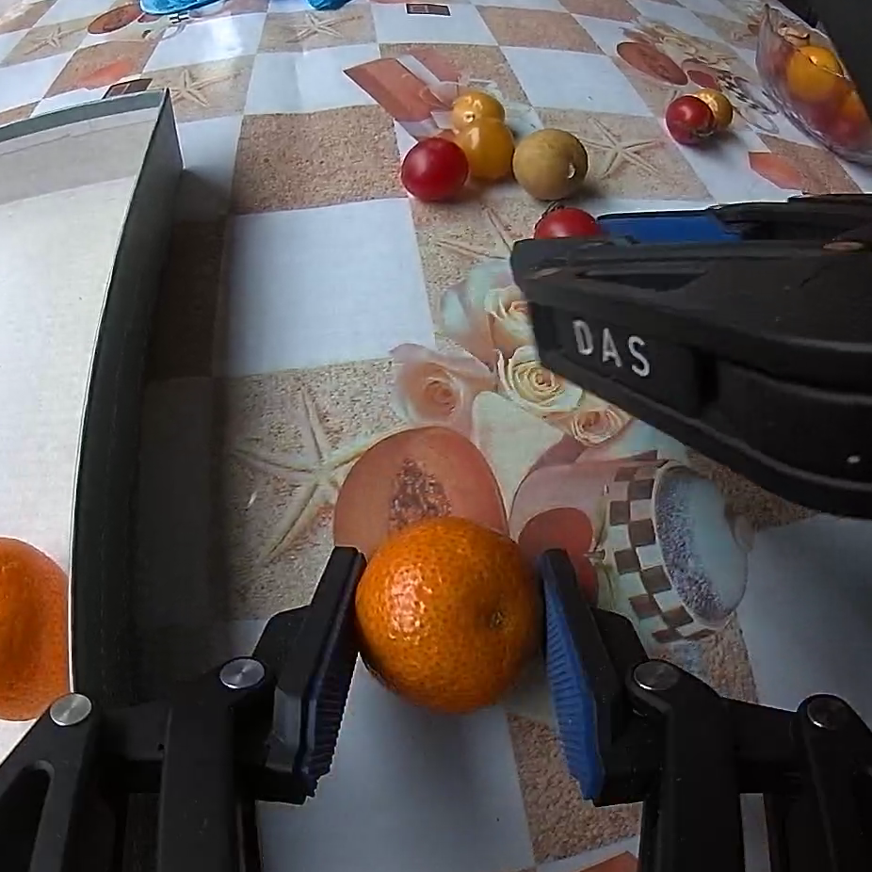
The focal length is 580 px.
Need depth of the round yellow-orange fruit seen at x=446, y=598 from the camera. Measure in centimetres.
9.4 centimetres
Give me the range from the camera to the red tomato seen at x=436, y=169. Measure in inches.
7.0 inches
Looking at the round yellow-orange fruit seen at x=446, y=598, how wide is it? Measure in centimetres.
3.4 centimetres
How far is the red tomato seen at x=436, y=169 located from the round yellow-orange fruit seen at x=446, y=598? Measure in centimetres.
13.9 centimetres
